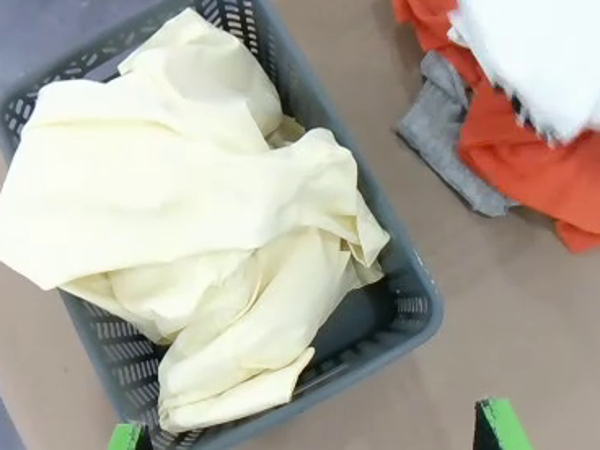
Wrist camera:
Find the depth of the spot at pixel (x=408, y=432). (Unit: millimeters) 478 mm
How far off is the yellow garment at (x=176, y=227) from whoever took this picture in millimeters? 342 mm
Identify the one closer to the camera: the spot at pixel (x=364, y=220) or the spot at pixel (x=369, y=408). The spot at pixel (x=364, y=220)
